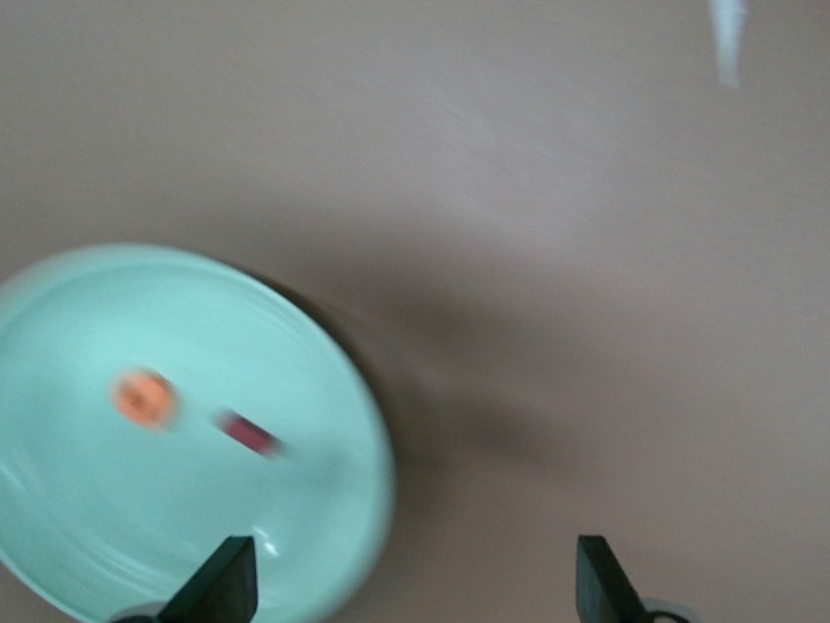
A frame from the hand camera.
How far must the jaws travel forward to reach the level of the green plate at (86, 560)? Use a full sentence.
The axial distance from the jaws to the green plate at (86, 560) is 10 cm.
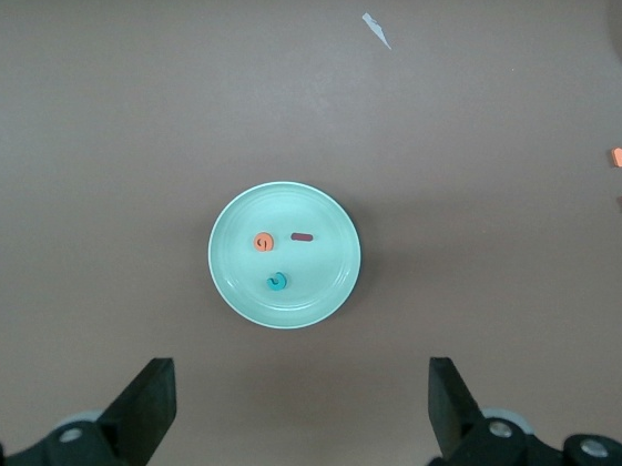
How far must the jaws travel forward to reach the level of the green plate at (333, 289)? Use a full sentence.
The axial distance from the jaws to the green plate at (333, 289) is 41 cm.
